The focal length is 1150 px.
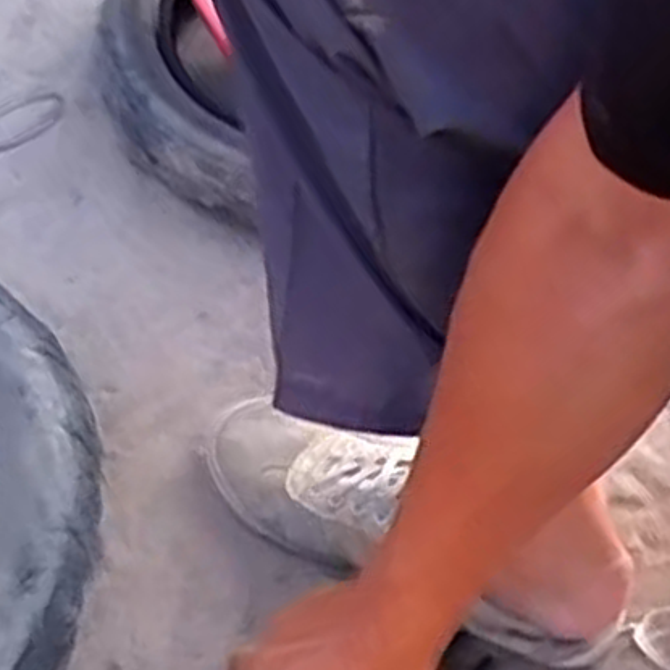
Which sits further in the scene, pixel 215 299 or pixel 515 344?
pixel 215 299

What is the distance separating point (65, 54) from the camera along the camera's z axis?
930 mm

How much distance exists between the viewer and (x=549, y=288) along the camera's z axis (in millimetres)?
417

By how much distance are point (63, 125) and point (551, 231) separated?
0.586 metres

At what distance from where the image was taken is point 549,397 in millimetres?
438

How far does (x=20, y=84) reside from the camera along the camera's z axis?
903 mm

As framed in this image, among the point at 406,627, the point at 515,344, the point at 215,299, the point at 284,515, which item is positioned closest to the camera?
the point at 515,344

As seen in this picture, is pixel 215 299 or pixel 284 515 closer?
pixel 284 515

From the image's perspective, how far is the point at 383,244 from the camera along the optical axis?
51.1 centimetres

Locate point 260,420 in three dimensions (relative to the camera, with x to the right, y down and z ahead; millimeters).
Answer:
(-48, 54, 739)

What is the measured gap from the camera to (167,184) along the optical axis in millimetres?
843

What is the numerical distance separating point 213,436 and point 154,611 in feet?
0.382

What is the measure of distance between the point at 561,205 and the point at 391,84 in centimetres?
9.2

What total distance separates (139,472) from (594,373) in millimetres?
399

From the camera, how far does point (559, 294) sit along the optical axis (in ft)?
1.367

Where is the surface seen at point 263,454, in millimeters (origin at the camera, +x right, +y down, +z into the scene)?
(-45, 75, 735)

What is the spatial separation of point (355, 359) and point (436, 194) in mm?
127

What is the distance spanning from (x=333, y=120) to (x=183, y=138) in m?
0.355

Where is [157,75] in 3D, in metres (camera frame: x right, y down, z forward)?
(-0.133, -0.195, 0.846)

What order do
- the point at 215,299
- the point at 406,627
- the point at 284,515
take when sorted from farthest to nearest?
the point at 215,299, the point at 284,515, the point at 406,627

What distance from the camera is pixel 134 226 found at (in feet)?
2.847

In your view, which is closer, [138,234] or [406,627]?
[406,627]

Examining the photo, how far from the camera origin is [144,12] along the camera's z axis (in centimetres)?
87.6
